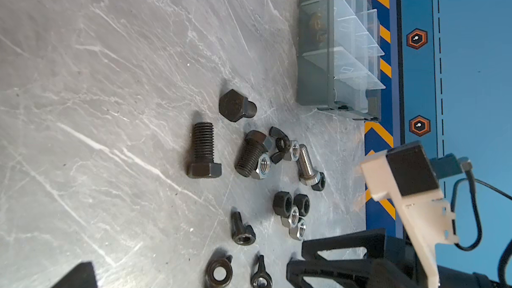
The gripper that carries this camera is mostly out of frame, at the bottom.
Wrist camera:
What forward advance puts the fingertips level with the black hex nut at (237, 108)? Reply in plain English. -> For the fingertips to be even with the black hex nut at (237, 108), the arm must advance 16.0 cm.
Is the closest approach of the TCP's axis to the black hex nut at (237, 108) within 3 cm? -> yes
